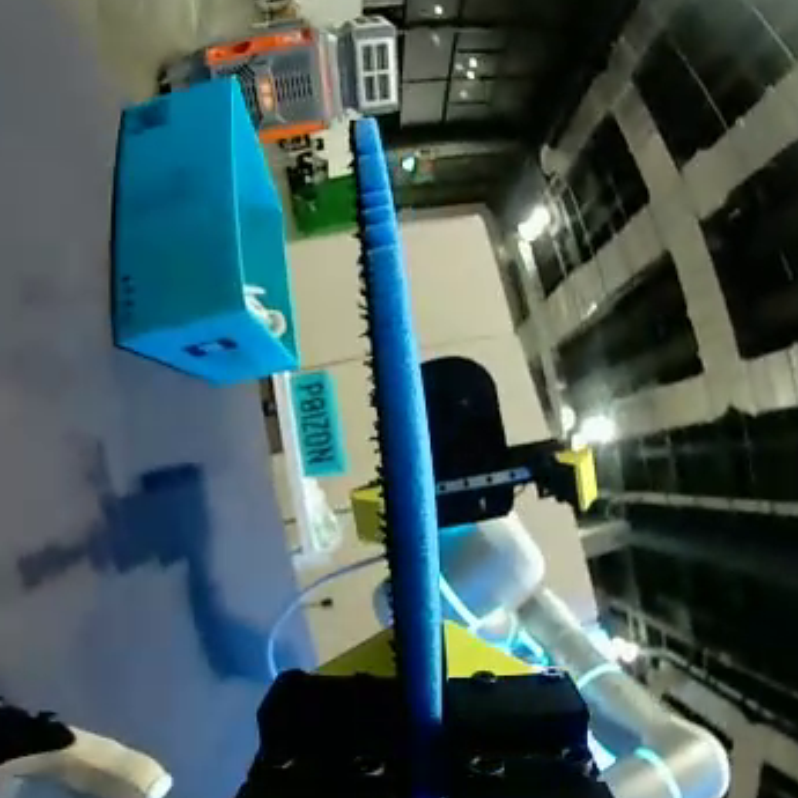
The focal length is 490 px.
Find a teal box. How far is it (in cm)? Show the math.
Position in the image: (315, 396)
Edge pixels: (311, 374), (325, 475)
Span in the image = √((325 - 311)² + (475 - 374)²) = 102 px
Real span ≈ 40.1 cm
Depth = focal length × real span / span in the image = 490 × 40.1 / 102 = 192.6 cm
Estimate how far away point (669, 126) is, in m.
4.416
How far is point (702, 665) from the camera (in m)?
5.089
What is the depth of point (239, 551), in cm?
68.5
